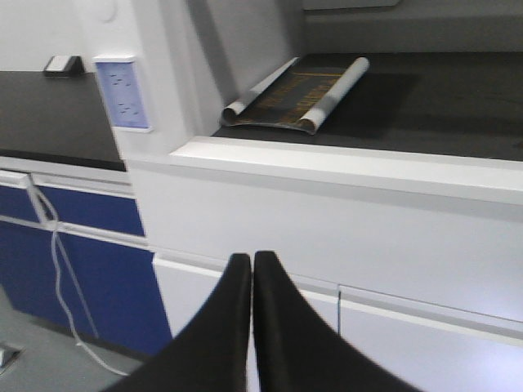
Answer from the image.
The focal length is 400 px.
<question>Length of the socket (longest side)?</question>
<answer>4.2 in</answer>
